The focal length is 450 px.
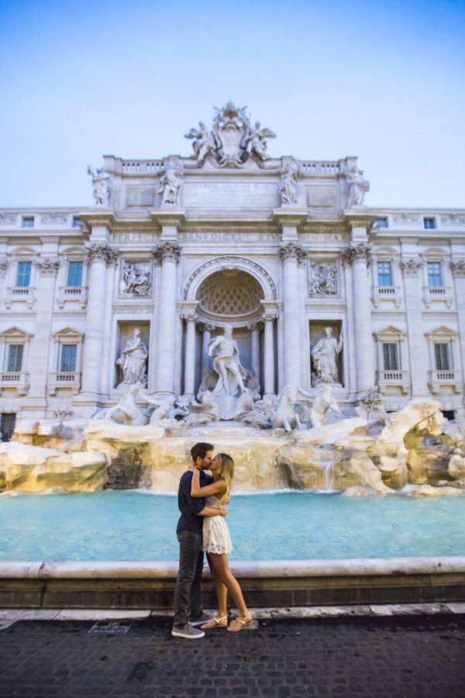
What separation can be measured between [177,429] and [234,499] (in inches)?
207

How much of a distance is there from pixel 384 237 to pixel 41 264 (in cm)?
1884

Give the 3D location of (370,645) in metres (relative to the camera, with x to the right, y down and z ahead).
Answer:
(1.06, 2.28, 3.48)

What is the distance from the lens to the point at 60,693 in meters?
2.89

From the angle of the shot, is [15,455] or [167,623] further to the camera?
[15,455]

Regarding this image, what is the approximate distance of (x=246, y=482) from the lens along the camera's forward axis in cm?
1276

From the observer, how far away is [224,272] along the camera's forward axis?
23922mm

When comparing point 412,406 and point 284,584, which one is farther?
point 412,406

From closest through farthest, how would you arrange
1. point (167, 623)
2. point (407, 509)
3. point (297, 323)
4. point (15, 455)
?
point (167, 623)
point (407, 509)
point (15, 455)
point (297, 323)

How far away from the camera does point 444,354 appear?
24.1 meters

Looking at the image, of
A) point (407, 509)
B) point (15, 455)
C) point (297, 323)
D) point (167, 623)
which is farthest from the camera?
point (297, 323)

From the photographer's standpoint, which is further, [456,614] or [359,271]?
[359,271]

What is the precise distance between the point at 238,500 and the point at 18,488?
6.27m

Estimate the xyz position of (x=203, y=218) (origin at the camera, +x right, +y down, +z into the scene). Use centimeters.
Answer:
(-151, -680, 2361)

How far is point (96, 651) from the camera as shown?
3393 millimetres

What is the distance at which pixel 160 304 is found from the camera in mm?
22828

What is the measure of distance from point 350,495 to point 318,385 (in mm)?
11020

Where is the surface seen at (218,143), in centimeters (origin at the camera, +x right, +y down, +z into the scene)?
(-76, -1144, 2530)

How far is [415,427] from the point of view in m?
14.4

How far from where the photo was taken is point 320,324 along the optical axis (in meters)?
23.8

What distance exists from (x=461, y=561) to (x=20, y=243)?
87.0 feet

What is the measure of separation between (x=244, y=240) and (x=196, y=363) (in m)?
6.91

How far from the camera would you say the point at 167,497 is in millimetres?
11992
